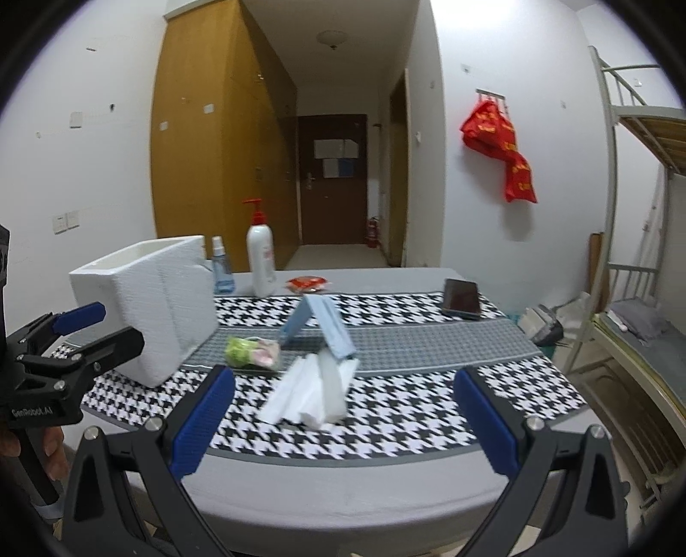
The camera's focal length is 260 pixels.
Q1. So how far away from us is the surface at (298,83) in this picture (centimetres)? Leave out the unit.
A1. 293.7

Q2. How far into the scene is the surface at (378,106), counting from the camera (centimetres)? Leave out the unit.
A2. 317.0

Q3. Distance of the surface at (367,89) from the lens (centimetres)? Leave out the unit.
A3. 308.7

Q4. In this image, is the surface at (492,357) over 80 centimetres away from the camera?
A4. no

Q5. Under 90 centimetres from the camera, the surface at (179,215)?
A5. no

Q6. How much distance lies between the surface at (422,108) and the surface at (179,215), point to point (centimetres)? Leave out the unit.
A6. 179.1

